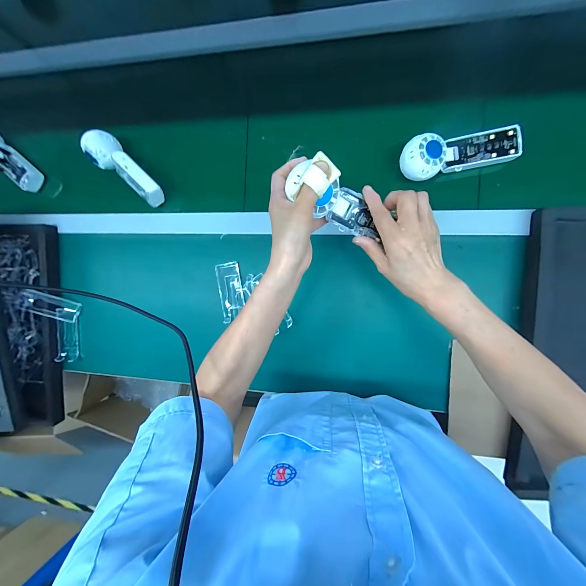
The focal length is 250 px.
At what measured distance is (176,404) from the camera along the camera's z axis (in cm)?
25.7

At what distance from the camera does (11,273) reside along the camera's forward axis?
510 millimetres

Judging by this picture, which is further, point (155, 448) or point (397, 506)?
point (155, 448)

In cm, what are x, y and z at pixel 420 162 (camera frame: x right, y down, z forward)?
(19.0, -19.5, 37.0)

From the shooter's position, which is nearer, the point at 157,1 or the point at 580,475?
the point at 580,475

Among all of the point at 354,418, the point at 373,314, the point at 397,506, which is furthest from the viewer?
the point at 373,314

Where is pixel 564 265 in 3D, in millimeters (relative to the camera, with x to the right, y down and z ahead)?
(390, -39, 357)

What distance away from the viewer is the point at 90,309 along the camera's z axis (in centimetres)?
54.1

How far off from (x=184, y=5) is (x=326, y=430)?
128.1cm

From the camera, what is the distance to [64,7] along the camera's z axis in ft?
1.97

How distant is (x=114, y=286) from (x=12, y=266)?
20.2 centimetres

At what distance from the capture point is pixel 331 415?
294 mm

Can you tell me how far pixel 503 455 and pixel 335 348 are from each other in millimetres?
308

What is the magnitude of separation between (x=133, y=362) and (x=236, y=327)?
1.760ft

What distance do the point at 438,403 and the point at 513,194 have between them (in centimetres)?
47.5

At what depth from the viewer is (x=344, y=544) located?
15.5 cm

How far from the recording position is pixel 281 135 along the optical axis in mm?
461

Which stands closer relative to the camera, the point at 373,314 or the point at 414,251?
the point at 414,251

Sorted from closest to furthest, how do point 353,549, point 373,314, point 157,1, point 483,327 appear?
point 353,549 < point 483,327 < point 373,314 < point 157,1

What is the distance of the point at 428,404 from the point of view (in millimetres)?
416

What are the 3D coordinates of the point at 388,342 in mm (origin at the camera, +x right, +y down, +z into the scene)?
(170, 87, 439)

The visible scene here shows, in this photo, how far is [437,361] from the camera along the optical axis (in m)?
0.42

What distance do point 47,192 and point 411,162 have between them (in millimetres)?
748
